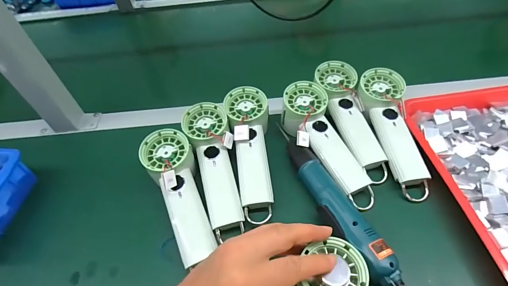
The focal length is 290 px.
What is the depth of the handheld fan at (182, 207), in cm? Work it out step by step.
Edge pixels: (155, 130), (208, 256)
Physical size: about 16.7 cm
Apparent size = sqrt((208 - 155)^2 + (256 - 130)^2) = 137 px
Distance = focal length * physical size / apparent size = 290 * 16.7 / 137 = 35.4 cm
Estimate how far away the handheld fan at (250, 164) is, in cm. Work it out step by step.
Edge pixels: (241, 86), (266, 222)
Physical size: about 19.0 cm
Apparent size = sqrt((266 - 241)^2 + (222 - 86)^2) = 138 px
Distance = focal length * physical size / apparent size = 290 * 19.0 / 138 = 39.9 cm
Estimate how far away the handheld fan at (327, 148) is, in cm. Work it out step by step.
Edge pixels: (295, 81), (361, 210)
Physical size: about 20.3 cm
Apparent size = sqrt((361 - 295)^2 + (210 - 81)^2) = 145 px
Distance = focal length * physical size / apparent size = 290 * 20.3 / 145 = 40.6 cm
